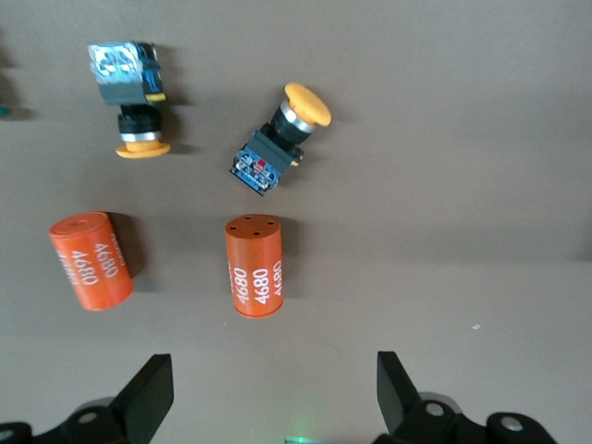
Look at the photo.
Q1. Someone behind the camera has a finger on the orange cylinder @ (83, 238). Should I tell them to slide it right or left to reach the yellow-capped button @ (305, 102)?
A1. Right.

Q2. After rotating the frame by 180°, which direction from the yellow-capped button @ (305, 102), right or left, would you look to find the orange cylinder @ (83, 238)?
A2. Right.

